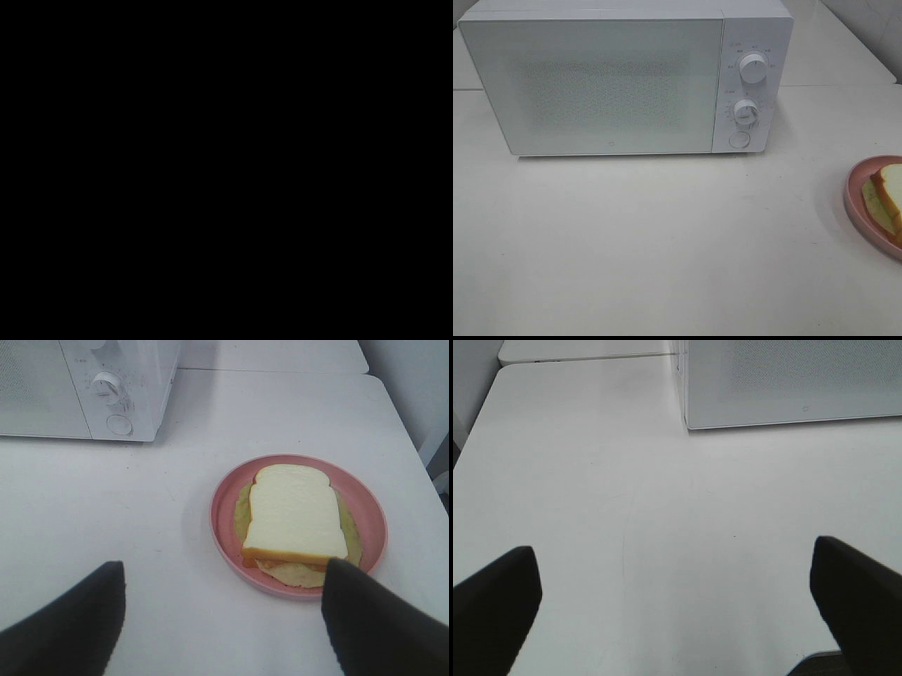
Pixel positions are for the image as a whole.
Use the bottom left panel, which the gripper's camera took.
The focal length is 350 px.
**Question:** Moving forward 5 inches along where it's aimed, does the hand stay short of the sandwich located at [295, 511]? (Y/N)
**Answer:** Y

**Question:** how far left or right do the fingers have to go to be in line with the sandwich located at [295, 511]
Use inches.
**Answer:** 3.3 inches to the right

